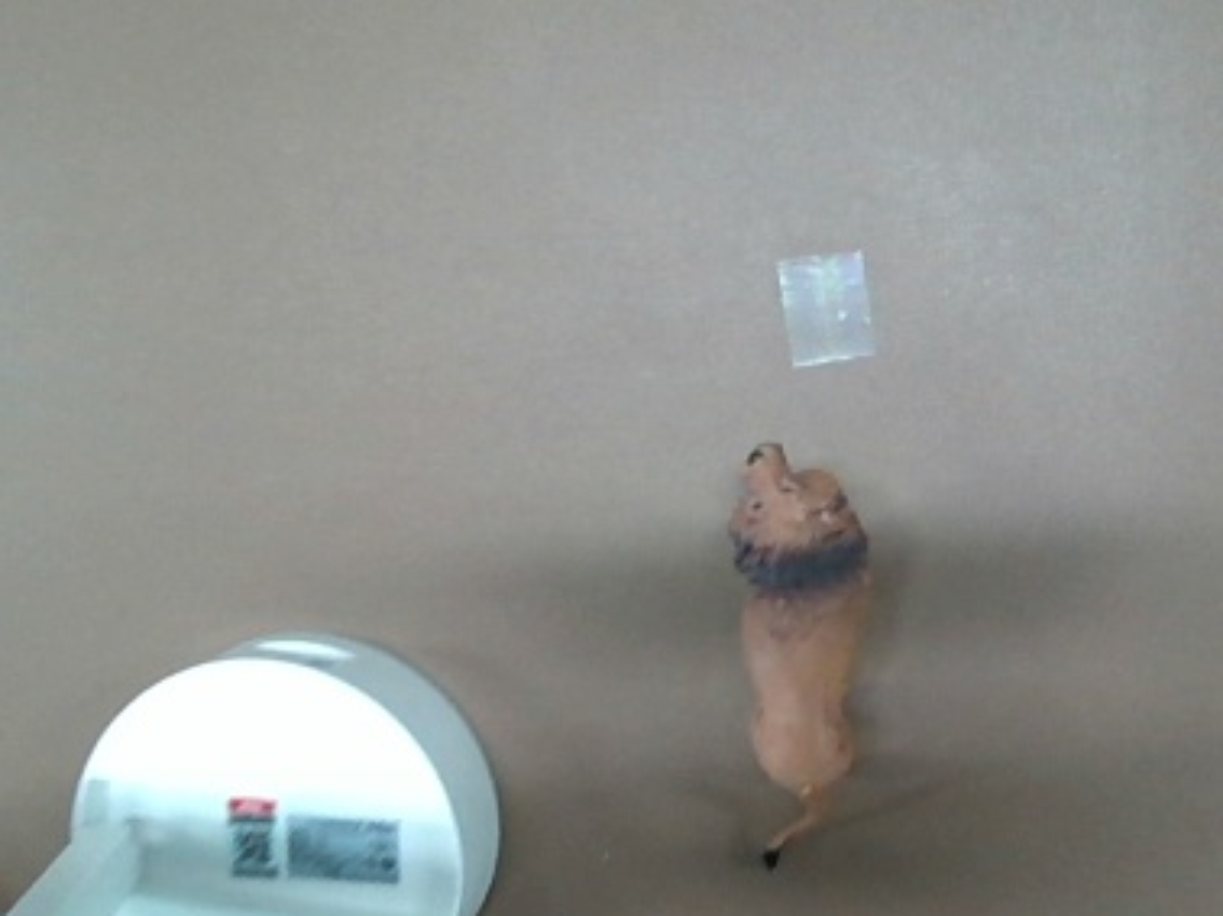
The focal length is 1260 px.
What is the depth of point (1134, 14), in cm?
33.2
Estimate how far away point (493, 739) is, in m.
0.381
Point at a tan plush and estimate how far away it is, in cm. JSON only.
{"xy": [800, 545], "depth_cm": 29.0}
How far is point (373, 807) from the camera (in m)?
0.357
